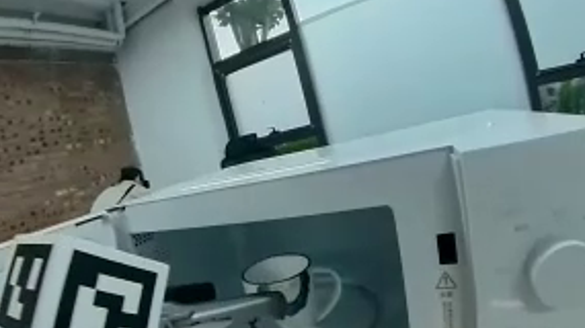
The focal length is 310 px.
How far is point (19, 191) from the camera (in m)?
2.267
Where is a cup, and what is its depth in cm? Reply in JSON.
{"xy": [313, 290], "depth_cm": 31.9}
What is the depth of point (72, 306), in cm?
12.8
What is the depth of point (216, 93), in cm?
281.3
